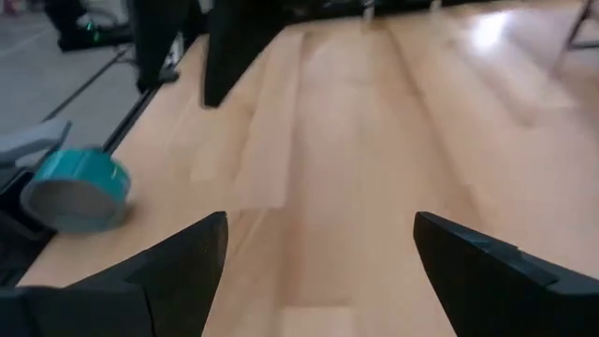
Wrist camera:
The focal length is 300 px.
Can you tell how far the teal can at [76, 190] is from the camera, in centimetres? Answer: about 22.3 cm
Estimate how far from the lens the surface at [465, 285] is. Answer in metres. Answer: about 0.080 m
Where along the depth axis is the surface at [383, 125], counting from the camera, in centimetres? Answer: about 30.0 cm
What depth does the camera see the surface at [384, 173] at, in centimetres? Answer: about 25.4 cm
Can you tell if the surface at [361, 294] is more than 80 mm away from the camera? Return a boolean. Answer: true
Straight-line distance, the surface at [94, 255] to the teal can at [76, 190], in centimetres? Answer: about 5.1 cm
